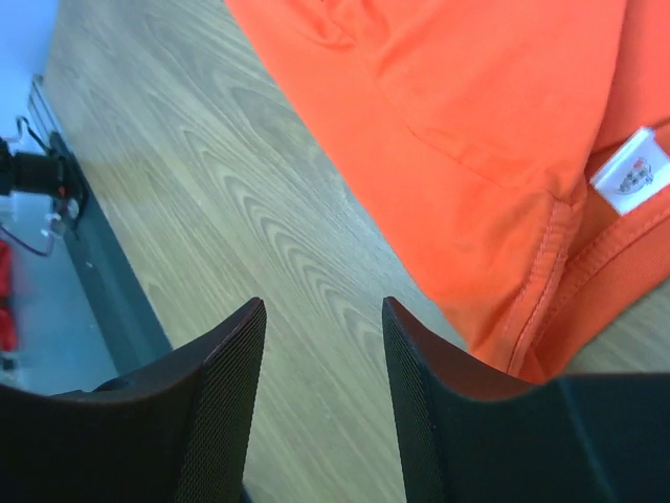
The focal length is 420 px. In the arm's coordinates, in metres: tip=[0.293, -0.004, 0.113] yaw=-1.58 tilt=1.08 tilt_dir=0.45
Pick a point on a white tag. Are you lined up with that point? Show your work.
White tag: at (635, 172)
Going straight down, the gripper lands at: (434, 295)
Error right in the image ≈ 0.089 m
Error up in the image ≈ 0.052 m
Image right, in the arm's axes = (cos(yaw), sin(yaw)) = (cos(-1.58), sin(-1.58)) = (-0.009, -1.000)
Image up, in the arm's axes = (-sin(yaw), cos(yaw)) = (1.000, -0.009)
Move = error right · image right + error up · image up = 0.089 · (-0.009, -1.000) + 0.052 · (1.000, -0.009) = (0.051, -0.089) m
Target = tip + move = (0.293, -0.004) + (0.051, -0.089) = (0.344, -0.093) m
Length of the move = √(0.051² + (-0.089)²) = 0.103 m
Lined up (within 0.02 m)? 0.103 ≥ 0.02, so no
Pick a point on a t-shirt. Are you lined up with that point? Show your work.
T-shirt: at (468, 117)
Going straight down, the gripper lands at: (434, 295)
Error right in the image ≈ 0.018 m
Error up in the image ≈ 0.091 m
Image right, in the arm's axes = (cos(yaw), sin(yaw)) = (cos(-1.58), sin(-1.58)) = (-0.009, -1.000)
Image up, in the arm's axes = (-sin(yaw), cos(yaw)) = (1.000, -0.009)
Move = error right · image right + error up · image up = 0.018 · (-0.009, -1.000) + 0.091 · (1.000, -0.009) = (0.091, -0.019) m
Target = tip + move = (0.293, -0.004) + (0.091, -0.019) = (0.384, -0.023) m
Length of the move = √(0.091² + (-0.019)²) = 0.093 m
Lined up (within 0.02 m)? 0.093 ≥ 0.02, so no
